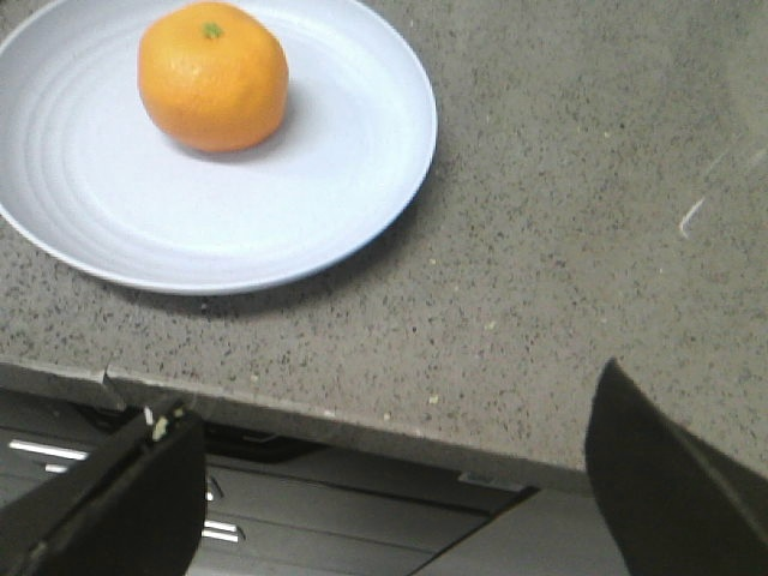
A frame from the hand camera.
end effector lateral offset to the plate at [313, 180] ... left: 0.04 meters
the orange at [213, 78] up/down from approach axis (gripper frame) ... up: 0.06 meters
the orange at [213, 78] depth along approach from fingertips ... 0.19 meters
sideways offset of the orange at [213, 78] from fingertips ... left: 0.08 meters
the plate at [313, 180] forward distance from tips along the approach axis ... 0.22 meters
